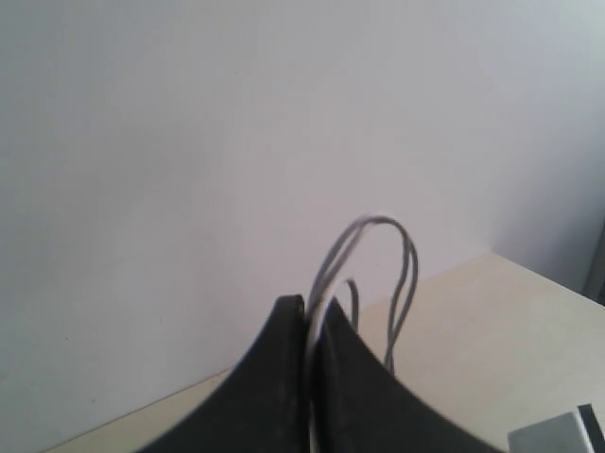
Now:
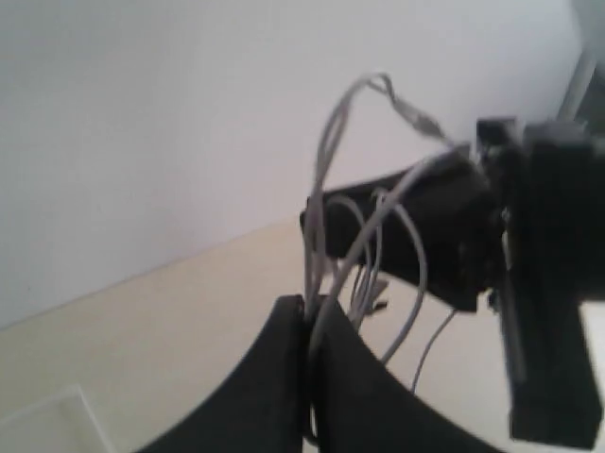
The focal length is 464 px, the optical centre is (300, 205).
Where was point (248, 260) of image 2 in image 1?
hidden
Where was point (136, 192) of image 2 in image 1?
[197, 299]
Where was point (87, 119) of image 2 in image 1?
[158, 238]
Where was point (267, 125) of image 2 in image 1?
[318, 230]
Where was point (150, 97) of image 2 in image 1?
[213, 214]
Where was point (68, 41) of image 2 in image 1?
[146, 174]
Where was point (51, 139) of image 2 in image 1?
[126, 257]
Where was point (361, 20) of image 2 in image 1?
[406, 131]
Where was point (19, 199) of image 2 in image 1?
[94, 312]
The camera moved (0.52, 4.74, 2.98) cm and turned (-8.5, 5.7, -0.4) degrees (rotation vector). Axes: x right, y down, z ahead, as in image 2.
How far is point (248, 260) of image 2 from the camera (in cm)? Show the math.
In image 1: hidden, so can't triangulate
Depth by eye ≈ 68.7 cm
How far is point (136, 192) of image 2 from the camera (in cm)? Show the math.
In image 1: (197, 299)
Lens distortion: small
Without the rotation = (197, 299) rotated by (8.5, -5.7, 0.4) degrees = (149, 230)
Disparity in y = 230 − 192 = 38 px
Pixels from centre = 230 − 205 = 25 px
Depth = (focal length × move down − pixels from centre × move ahead) ÷ disparity = (464 × 4.74 − 25 × 2.98) ÷ 38 = (2199.36 − 74.5) ÷ 38 = 2124.86 ÷ 38 = 55.9 cm
